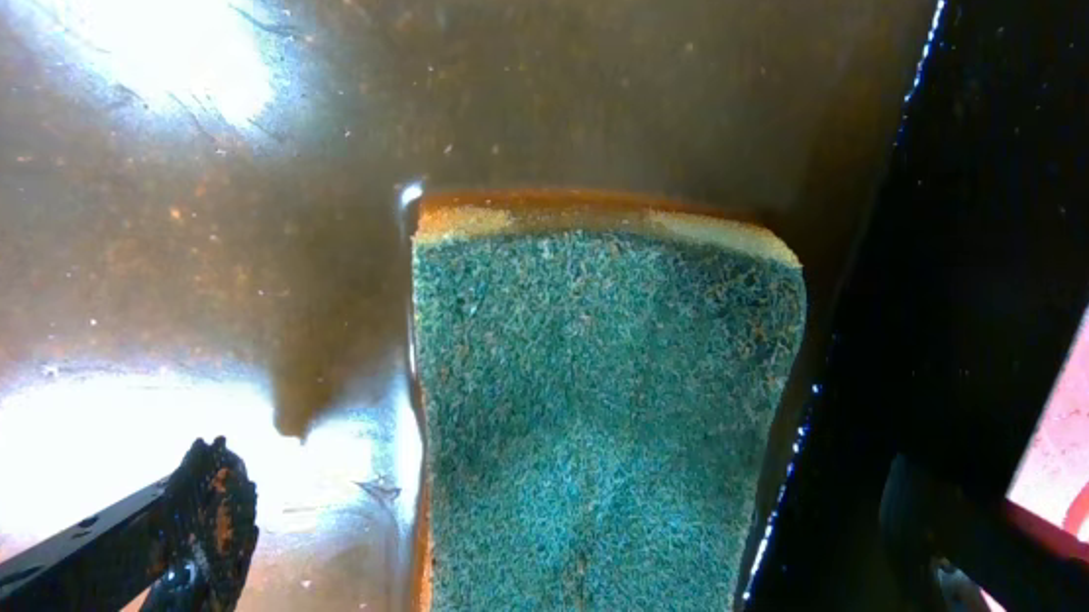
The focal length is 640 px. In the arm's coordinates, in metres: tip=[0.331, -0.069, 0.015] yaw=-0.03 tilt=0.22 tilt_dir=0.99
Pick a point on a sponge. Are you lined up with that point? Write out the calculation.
Sponge: pixel (613, 306)
Spot straight below the gripper: (547, 413)
Offset right in the picture ≈ 0.008 m
Offset up in the picture ≈ 0.027 m
Picture right, in the arm's axes = (cos(yaw), sin(yaw)) = (cos(-0.03), sin(-0.03)) = (1.000, -0.030)
Picture up, in the arm's axes = (-sin(yaw), cos(yaw)) = (0.030, 1.000)
Move = offset right × picture right + offset up × picture up = 0.008 × (1.000, -0.030) + 0.027 × (0.030, 1.000) = (0.009, 0.027) m
New position = tip + move = (0.331, -0.069) + (0.009, 0.027) = (0.340, -0.042) m
Length of the move = √(0.009² + 0.027²) = 0.028 m
Lined up (within 0.02 m)? 0.028 ≥ 0.02, so no
